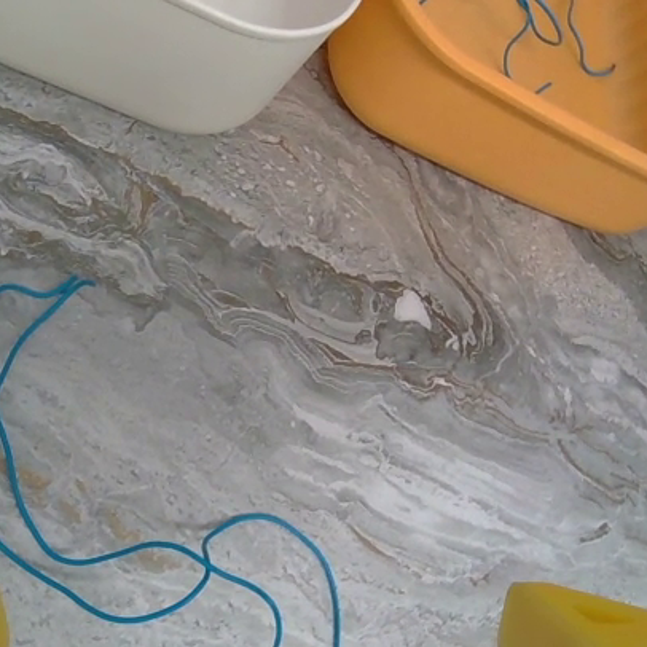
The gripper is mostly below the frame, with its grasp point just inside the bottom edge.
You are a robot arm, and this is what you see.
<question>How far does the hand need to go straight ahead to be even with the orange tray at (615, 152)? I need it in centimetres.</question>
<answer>Approx. 22 cm.</answer>
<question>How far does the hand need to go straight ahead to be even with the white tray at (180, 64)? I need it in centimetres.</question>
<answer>Approx. 17 cm.</answer>
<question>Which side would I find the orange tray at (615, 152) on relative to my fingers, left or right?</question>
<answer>The orange tray at (615, 152)? right.</answer>
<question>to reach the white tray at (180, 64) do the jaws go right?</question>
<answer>No.</answer>
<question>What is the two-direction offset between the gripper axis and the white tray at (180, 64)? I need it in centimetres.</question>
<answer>Shift 3 cm left and 8 cm up.</answer>
